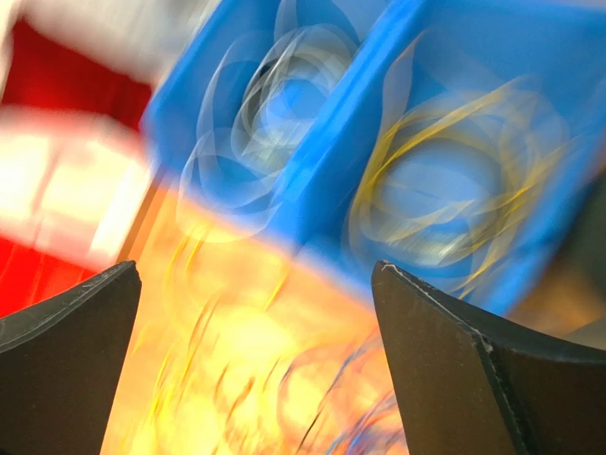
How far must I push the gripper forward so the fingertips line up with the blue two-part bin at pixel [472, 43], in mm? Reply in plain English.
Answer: The remaining forward travel before the fingers are even with the blue two-part bin at pixel [472, 43] is 249 mm.
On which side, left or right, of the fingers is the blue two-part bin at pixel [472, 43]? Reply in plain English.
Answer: For alignment with the blue two-part bin at pixel [472, 43], the direction of travel is right.
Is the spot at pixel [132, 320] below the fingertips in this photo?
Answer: Yes.
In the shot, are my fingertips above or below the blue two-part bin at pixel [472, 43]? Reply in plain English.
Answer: The fingertips appear below the blue two-part bin at pixel [472, 43] in the shot.
